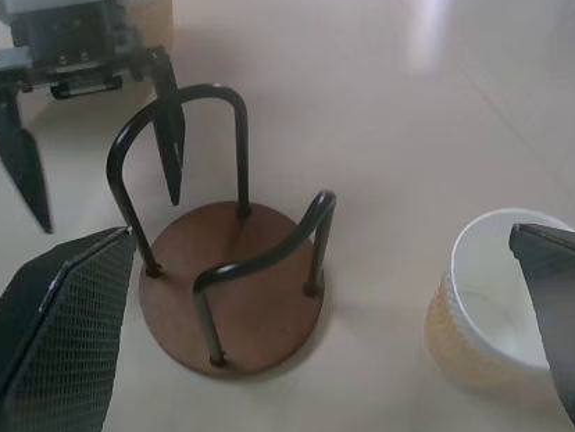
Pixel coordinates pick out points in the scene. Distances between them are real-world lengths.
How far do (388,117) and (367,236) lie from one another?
0.306 ft

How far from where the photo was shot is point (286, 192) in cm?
34.3

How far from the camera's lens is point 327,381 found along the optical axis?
29.5cm

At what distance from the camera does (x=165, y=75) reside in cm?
26.1

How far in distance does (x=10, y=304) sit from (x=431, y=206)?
307mm

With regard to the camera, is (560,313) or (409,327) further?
(409,327)

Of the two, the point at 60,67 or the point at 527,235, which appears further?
the point at 60,67

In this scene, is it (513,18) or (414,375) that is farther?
(513,18)

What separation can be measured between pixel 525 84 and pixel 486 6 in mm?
84

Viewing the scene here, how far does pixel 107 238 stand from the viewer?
9.0cm

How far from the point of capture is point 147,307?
0.304m

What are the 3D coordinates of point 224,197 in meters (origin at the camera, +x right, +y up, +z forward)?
(-0.039, 0.011, 0.339)

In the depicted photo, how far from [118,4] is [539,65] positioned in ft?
1.023

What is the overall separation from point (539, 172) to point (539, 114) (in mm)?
51

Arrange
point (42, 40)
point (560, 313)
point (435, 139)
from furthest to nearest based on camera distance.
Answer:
point (435, 139)
point (42, 40)
point (560, 313)

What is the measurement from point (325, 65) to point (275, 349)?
20.9 cm

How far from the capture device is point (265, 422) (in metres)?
0.283

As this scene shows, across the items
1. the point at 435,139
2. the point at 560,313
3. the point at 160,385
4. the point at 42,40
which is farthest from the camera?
the point at 435,139

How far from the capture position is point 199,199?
0.337 m

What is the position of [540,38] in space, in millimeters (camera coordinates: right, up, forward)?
(198, 139, 428)

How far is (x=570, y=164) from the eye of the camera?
0.372 meters

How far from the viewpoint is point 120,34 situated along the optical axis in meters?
0.249

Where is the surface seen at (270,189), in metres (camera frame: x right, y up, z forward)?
(-0.011, 0.017, 0.343)
